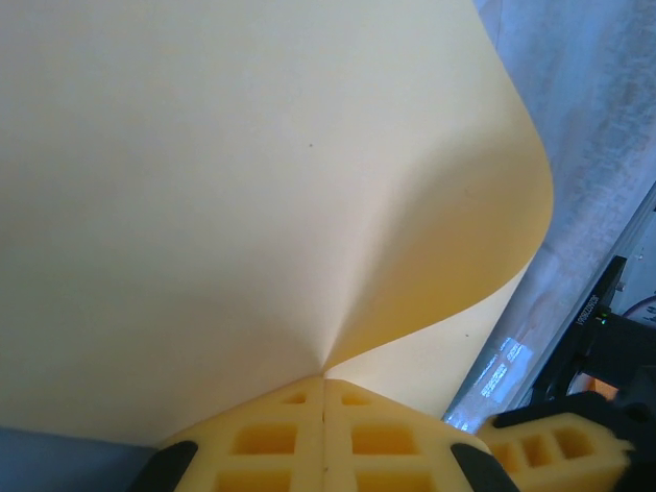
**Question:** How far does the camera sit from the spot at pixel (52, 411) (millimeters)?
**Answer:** It's roughly 50 mm from the lens.

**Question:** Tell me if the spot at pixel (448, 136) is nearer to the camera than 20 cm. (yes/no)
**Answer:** yes

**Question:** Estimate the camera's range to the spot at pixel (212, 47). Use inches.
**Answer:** I'd estimate 2.0 in.

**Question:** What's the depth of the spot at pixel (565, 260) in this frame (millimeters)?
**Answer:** 247 mm.

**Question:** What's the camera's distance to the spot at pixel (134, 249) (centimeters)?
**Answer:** It's roughly 5.2 cm from the lens.

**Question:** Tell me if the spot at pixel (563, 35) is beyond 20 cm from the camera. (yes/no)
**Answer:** no

